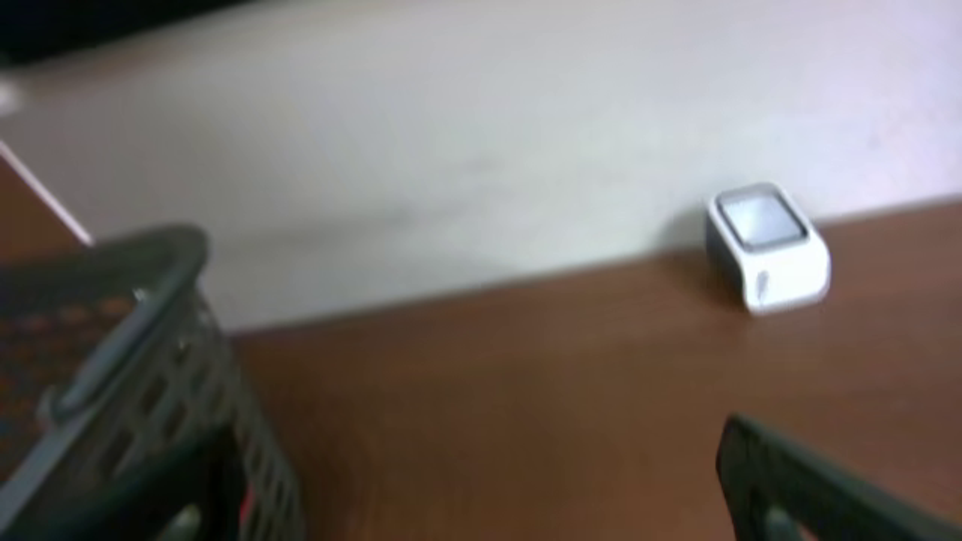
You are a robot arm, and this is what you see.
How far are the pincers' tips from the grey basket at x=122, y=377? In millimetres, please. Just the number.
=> 221
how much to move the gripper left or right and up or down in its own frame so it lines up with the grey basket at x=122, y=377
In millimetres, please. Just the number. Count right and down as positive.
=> (-173, 76)
